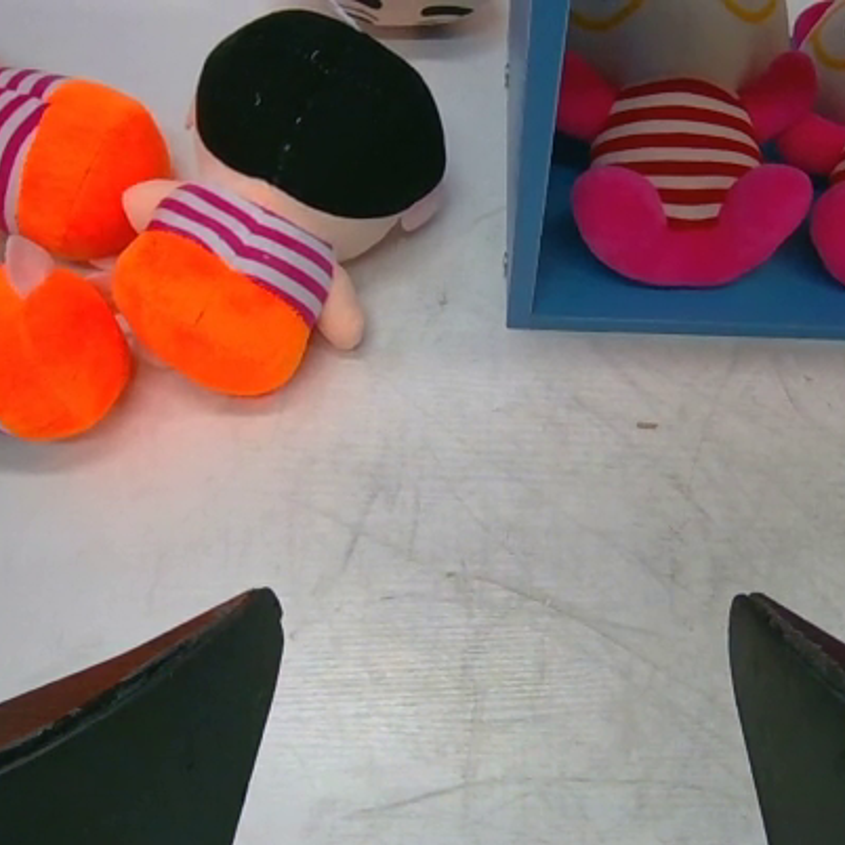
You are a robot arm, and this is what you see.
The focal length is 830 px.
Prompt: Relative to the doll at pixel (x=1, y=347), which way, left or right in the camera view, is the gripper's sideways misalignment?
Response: Right.

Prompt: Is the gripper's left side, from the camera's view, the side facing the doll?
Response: Yes.

